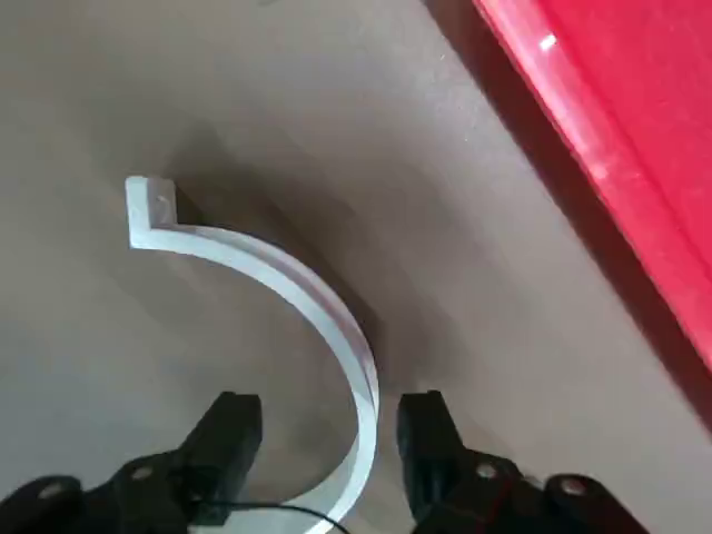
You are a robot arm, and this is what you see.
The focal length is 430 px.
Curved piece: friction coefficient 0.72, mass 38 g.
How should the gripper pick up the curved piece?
Close the fingers gently across the narrow band of the curve so that it doesn't bend or slip.
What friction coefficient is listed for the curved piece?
The listed friction coefficient is 0.72.
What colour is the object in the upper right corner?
It is a bright pinkish red.
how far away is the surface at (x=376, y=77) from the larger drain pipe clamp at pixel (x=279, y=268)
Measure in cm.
7.4 centimetres
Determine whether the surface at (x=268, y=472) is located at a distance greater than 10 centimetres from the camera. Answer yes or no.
yes
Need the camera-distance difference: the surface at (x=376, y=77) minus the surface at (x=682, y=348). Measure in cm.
-2.3 centimetres
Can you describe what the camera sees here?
A curved piece with a short bent tab at one end lies on a plain, smooth surface. Two dark gripper fingers reach in from the bottom edge, with a thin cable between them. Part of a shiny, straight-edged object fills the upper right corner.
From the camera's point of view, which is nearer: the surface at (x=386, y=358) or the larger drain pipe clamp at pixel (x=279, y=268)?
the larger drain pipe clamp at pixel (x=279, y=268)
